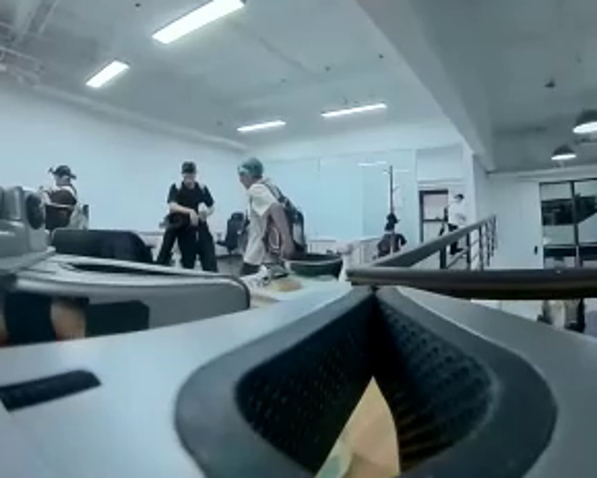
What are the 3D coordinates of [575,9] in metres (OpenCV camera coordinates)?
(2.913, -2.291, 1.842)

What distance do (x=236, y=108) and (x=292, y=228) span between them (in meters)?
5.03

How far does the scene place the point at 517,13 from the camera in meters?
2.19

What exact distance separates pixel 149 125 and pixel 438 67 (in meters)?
5.25

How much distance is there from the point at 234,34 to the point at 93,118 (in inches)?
110.69

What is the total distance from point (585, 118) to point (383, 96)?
3.32 metres

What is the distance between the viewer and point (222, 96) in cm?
591.1

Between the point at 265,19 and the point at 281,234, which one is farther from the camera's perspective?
the point at 265,19

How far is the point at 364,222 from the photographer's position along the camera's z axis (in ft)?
18.51

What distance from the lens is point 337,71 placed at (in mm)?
4682

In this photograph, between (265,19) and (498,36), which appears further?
(265,19)

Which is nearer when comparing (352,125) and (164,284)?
(164,284)

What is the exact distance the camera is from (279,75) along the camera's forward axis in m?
4.95

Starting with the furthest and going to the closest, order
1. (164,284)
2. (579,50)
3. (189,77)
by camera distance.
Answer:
(189,77)
(579,50)
(164,284)

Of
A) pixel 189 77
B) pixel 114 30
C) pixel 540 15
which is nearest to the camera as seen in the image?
pixel 540 15

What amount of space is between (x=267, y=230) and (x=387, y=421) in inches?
68.50

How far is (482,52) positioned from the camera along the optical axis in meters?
3.06

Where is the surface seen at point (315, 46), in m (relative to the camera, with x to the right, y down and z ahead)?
(0.134, -2.751, 3.980)

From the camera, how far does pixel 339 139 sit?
5.80m

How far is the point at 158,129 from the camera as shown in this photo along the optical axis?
5.49 metres

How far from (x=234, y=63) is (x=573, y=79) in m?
5.59

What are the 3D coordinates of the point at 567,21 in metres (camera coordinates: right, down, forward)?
(2.983, -2.285, 2.060)

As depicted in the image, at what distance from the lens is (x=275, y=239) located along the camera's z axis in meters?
2.27
